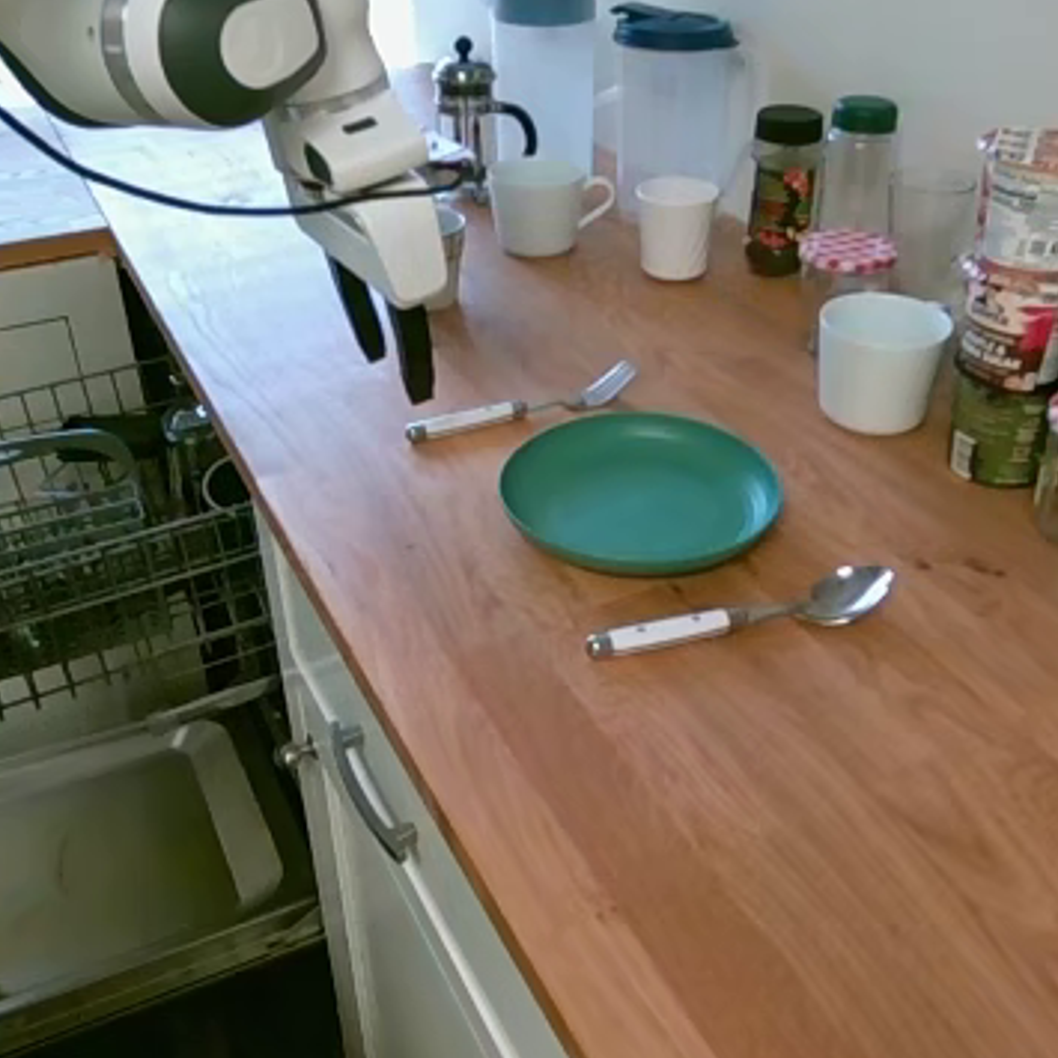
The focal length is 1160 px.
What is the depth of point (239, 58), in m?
0.625
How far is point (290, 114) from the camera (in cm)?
71.2
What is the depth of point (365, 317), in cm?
87.6
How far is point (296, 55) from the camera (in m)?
0.652
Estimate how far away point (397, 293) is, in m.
0.726
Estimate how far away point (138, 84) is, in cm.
62.8
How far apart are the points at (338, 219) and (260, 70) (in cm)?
14.5
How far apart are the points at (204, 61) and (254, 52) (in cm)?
3.1
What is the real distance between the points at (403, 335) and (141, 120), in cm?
21.0
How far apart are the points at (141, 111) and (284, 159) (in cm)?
10.4
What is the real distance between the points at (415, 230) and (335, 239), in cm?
10.6
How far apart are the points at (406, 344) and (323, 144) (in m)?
0.147
